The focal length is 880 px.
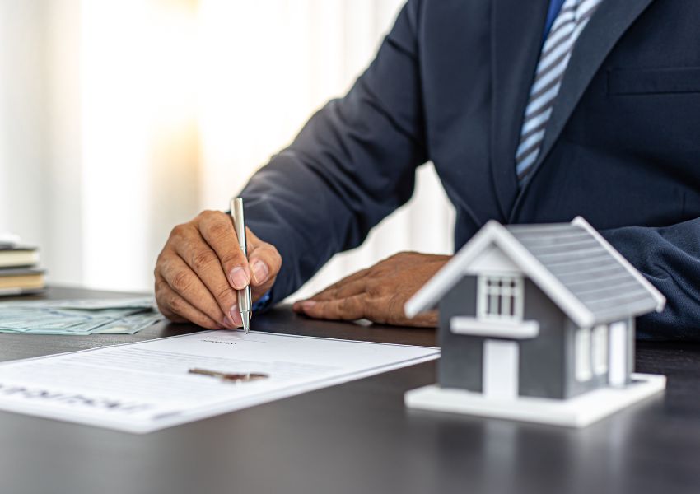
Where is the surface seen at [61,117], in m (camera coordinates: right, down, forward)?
(-1.01, -0.45, 3.08)

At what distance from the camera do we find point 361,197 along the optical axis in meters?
1.69

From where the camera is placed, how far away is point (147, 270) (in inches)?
136

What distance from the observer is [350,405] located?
0.63 m

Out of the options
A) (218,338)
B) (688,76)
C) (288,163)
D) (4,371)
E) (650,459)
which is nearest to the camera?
(650,459)

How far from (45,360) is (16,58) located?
234cm

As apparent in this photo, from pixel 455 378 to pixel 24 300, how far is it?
1154 mm

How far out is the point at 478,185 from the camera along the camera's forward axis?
1.50m

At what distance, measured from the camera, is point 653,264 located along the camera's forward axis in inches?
40.2

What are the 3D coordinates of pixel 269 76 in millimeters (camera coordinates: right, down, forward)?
(-298, -634, 3271)

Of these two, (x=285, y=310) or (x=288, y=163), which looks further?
(x=288, y=163)

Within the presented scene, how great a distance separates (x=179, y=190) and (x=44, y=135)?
25.0 inches

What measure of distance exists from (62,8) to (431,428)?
2.88m

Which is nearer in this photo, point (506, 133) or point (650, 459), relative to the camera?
point (650, 459)

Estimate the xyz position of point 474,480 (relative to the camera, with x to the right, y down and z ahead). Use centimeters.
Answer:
(6, 12, 45)

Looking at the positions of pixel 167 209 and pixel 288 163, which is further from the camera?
pixel 167 209

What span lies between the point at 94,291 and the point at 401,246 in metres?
1.40

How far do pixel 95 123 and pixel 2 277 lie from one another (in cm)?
159

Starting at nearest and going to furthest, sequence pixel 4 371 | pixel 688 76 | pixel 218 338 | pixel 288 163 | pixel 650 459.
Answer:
1. pixel 650 459
2. pixel 4 371
3. pixel 218 338
4. pixel 688 76
5. pixel 288 163

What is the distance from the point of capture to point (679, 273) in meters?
1.00

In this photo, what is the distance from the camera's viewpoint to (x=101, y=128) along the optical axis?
319 cm

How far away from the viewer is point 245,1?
3.34 meters

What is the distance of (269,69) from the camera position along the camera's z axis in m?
3.27
